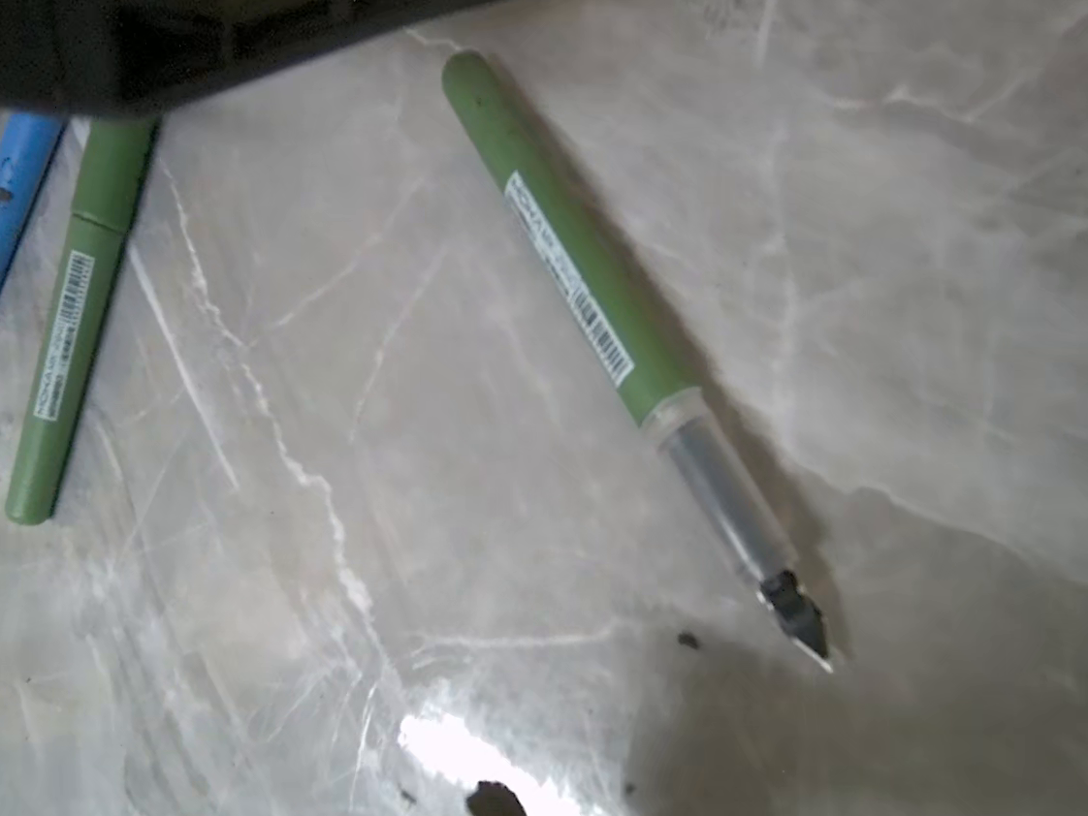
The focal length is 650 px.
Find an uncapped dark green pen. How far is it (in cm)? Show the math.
Pixel: (564, 261)
Edges: (466, 51), (824, 666)
Apparent size = √((824 - 466)² + (666 - 51)²) = 712 px
Actual size ≈ 12.9 cm
Depth = focal length × actual size / apparent size = 650 × 12.9 / 712 = 11.8 cm
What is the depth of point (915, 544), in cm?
9.9
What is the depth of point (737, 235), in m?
0.112
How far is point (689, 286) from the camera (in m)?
0.115
